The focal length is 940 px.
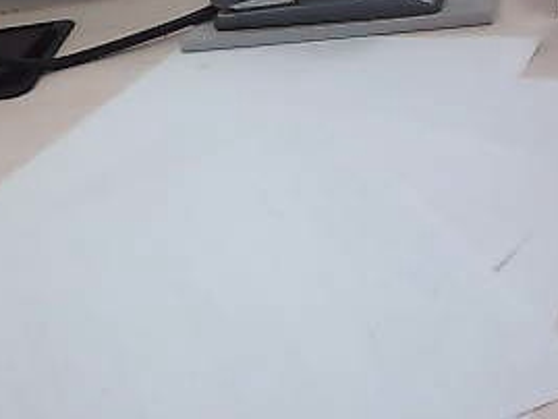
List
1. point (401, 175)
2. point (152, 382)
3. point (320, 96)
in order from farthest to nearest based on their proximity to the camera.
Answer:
point (320, 96), point (401, 175), point (152, 382)

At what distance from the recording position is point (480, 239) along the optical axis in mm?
354

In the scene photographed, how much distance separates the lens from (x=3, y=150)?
49.4 cm

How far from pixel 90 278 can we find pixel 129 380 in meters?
0.069

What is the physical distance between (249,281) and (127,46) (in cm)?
26.9

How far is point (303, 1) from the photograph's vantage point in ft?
1.795

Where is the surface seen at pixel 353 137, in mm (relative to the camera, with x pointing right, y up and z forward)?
(34, 33, 434)

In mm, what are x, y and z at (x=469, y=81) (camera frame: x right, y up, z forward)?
(92, 62, 460)

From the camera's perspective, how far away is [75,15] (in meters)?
0.653

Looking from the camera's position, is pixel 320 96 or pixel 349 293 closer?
pixel 349 293

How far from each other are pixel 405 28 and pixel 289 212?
176 millimetres

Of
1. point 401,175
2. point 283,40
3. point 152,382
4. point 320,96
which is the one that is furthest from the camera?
point 283,40

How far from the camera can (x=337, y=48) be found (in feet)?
1.704

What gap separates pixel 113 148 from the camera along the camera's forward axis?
0.472 meters

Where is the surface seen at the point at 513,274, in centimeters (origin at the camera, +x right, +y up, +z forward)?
(8.2, -2.3, 33.4)

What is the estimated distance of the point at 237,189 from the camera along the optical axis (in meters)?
0.416

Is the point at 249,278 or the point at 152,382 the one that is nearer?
the point at 152,382

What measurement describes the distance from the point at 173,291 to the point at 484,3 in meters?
0.263

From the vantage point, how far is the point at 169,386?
1.044 ft

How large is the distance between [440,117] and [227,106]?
11.3 cm

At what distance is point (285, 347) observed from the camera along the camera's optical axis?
0.324 metres

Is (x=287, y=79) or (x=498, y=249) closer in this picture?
(x=498, y=249)
